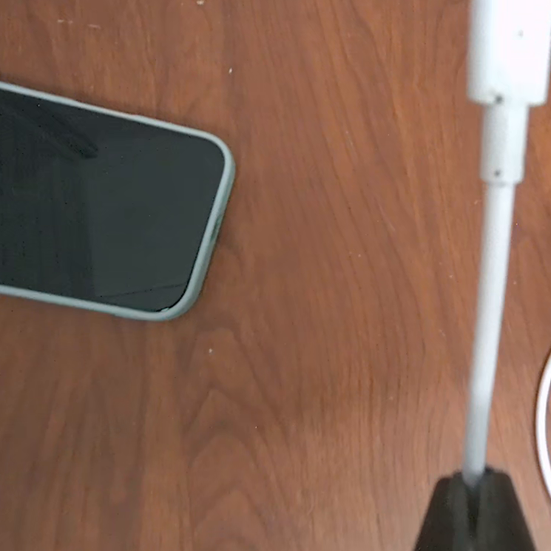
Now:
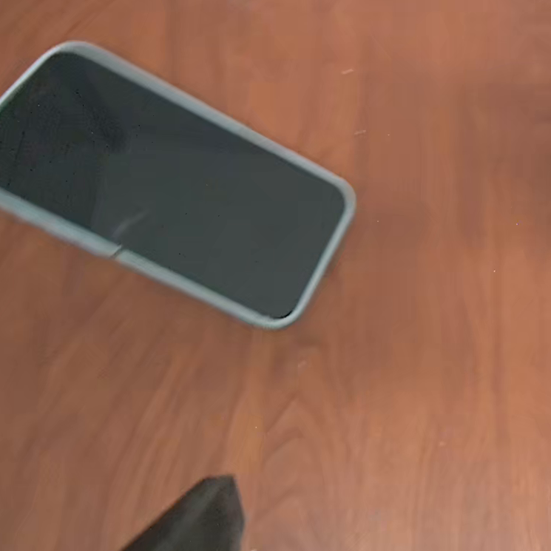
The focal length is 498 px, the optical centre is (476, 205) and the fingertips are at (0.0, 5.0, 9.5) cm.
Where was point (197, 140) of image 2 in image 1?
[22, 130]
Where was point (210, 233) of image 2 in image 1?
[66, 231]
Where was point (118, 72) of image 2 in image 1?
out of view
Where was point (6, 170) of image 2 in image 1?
out of view
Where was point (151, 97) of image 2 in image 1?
out of view
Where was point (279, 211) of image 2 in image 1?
[144, 186]
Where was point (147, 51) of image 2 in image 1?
out of view
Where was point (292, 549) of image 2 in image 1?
[240, 545]
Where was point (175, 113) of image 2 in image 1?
out of view
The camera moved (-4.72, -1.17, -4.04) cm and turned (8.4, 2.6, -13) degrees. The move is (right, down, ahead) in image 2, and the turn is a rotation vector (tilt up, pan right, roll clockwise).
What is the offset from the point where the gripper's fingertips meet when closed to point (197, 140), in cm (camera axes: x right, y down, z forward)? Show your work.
In image 1: (22, 130)
Lens distortion: small
With the camera's turn undone = (22, 130) rotated by (-8.4, -2.6, 13) degrees = (13, 97)
Shift in x = 13 - 197 = -184 px
Pixels from centre = 13 - 476 = -463 px
Depth = (focal length × move right - pixels from centre × move ahead) / shift = (498 × (-4.72) - (-463) × (-4.04)) / (-184) = (-2350.56 - 1870.52) / (-184) = -4221.08 / (-184) = 22.9 cm
Right of the camera ≈ -12.8 cm
Down from the camera ≈ -2.8 cm
From the fingertips = (right, down, depth) - fingertips = (-12.8, -2.8, 22.9) - (0.0, 5.0, 9.5) = (-12.8, -7.8, 13.4) cm
Between the fingers? no
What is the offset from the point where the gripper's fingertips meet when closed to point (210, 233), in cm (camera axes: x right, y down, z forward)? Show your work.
In image 1: (66, 231)
Lens distortion: small
With the camera's turn undone = (66, 231) rotated by (-8.4, -2.6, 13) degrees = (21, 206)
Shift in x = 21 - 210 = -189 px
Pixels from centre = 21 - 476 = -455 px
Depth = (focal length × move right - pixels from centre × move ahead) / shift = (498 × (-4.72) - (-455) × (-4.04)) / (-189) = (-2350.56 - 1838.2) / (-189) = -4188.76 / (-189) = 22.2 cm
Right of the camera ≈ -11.9 cm
Down from the camera ≈ 1.1 cm
From the fingertips = (right, down, depth) - fingertips = (-11.9, 1.1, 22.2) - (0.0, 5.0, 9.5) = (-11.9, -3.9, 12.7) cm
Between the fingers? no
